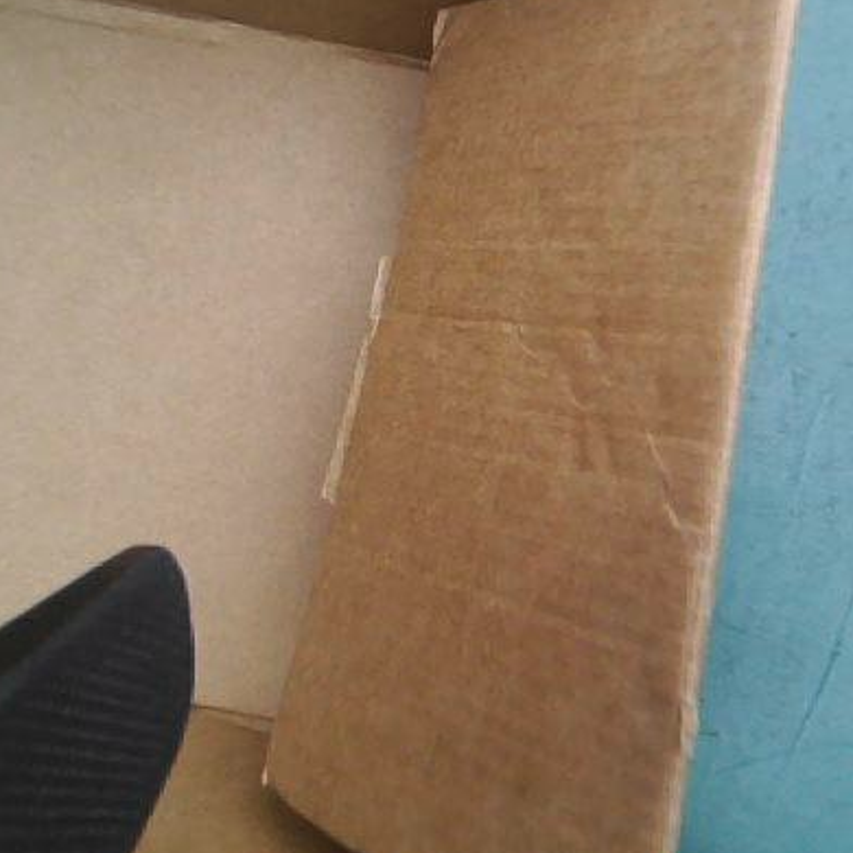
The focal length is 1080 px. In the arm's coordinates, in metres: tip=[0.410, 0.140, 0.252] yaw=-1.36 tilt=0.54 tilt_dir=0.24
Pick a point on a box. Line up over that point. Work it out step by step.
Box: pixel (320, 219)
Where the gripper would land: (584, 598)
Gap right in the image ≈ -0.072 m
Gap up in the image ≈ 0.093 m
Image right, in the arm's axes = (cos(yaw), sin(yaw)) = (cos(-1.36), sin(-1.36)) = (0.209, -0.978)
Image up, in the arm's axes = (-sin(yaw), cos(yaw)) = (0.978, 0.209)
Move = gap right × image right + gap up × image up = -0.072 × (0.209, -0.978) + 0.093 × (0.978, 0.209) = (0.076, 0.090) m
New position = tip + move = (0.410, 0.140) + (0.076, 0.090) = (0.486, 0.230) m
Length of the move = √(0.076² + 0.090²) = 0.118 m
Lined up already (within 0.02 m)? 0.118 ≥ 0.02, so no
